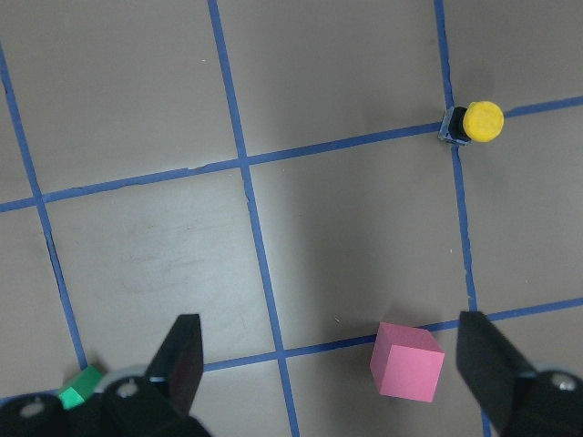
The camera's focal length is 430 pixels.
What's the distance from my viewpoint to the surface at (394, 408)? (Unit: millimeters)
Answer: Close to 529 millimeters.
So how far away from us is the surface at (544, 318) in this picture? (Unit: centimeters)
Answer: The camera is 51.4 centimeters from the surface at (544, 318).
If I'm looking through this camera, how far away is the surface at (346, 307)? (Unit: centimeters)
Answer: 50.7 centimeters or so.
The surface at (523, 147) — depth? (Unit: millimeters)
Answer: It's about 482 millimeters away.
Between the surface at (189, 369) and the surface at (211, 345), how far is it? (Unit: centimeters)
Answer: roughly 40.6 centimeters
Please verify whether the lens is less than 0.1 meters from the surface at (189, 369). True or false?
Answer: False.
